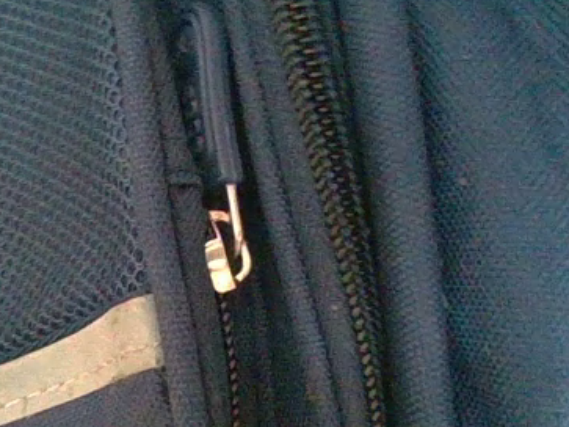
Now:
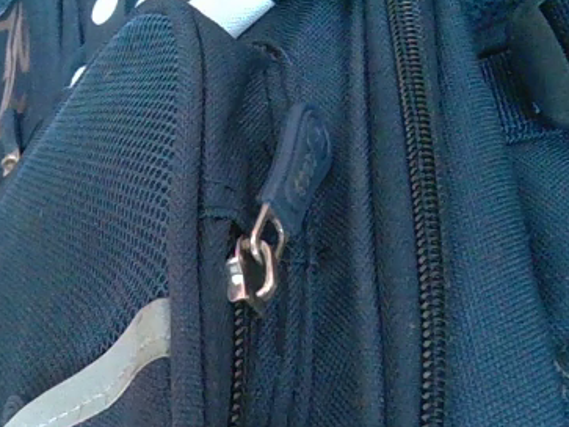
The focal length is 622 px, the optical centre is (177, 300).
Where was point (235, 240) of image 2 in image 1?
moved
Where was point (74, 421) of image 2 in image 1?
moved
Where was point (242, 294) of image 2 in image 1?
moved
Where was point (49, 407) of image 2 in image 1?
moved
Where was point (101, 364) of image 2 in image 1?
moved
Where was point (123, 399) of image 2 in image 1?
moved
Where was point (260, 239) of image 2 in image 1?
moved
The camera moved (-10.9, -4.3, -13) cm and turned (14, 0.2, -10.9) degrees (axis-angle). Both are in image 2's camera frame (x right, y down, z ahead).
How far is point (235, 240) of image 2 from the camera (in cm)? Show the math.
Same point in image 1: it moved, so can't triangulate
Depth by eye: about 9.8 cm
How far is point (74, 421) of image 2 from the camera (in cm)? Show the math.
Same point in image 1: it moved, so can't triangulate
Depth by eye: about 11.3 cm
